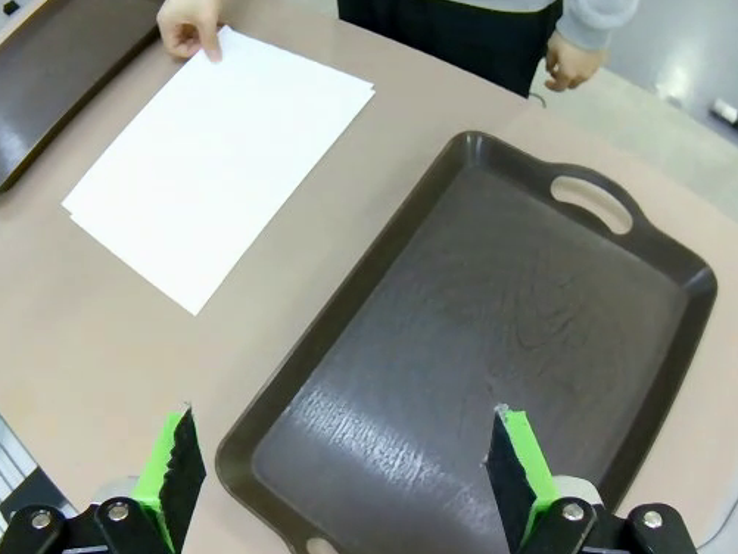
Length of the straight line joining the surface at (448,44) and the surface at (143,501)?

73cm

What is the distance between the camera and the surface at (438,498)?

39cm

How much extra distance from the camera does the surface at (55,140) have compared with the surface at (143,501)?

48cm

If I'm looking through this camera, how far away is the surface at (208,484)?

41cm

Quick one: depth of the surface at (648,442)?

37cm

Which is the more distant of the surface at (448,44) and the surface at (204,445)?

the surface at (448,44)

